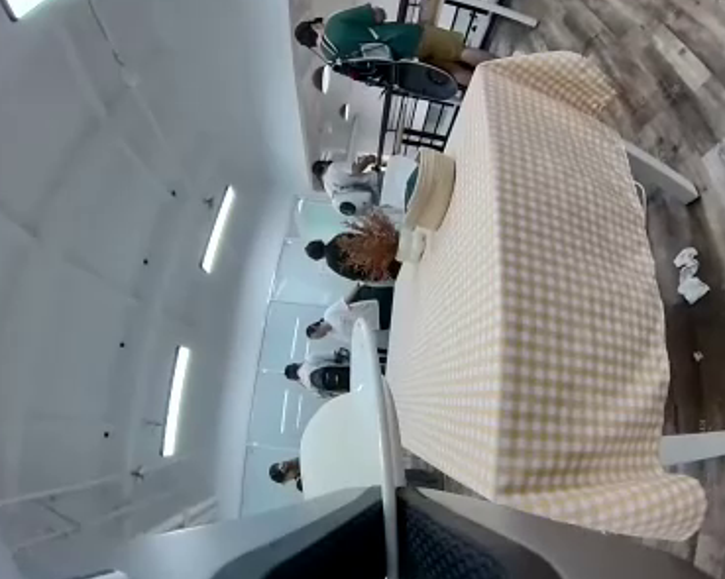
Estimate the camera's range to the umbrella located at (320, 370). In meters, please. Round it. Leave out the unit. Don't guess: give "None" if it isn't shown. None
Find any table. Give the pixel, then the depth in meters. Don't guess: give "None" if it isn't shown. (553, 281), 0.36 m
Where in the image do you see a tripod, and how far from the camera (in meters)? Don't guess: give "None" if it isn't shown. None
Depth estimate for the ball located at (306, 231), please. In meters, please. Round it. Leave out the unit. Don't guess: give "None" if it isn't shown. None
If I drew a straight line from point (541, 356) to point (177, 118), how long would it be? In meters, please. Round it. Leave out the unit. 4.75
